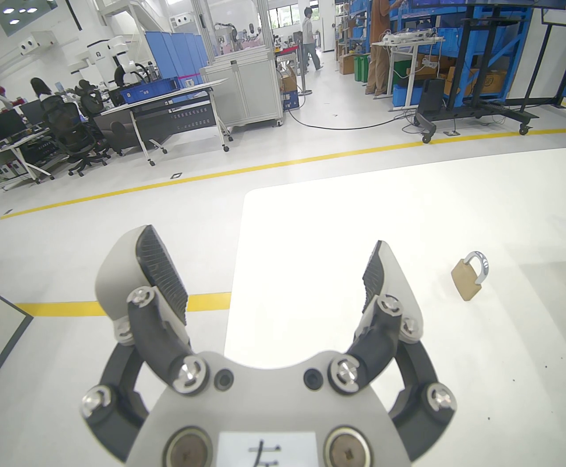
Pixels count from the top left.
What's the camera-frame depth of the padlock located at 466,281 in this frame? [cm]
25.7 centimeters
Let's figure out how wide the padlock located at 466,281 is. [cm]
3.7 centimeters
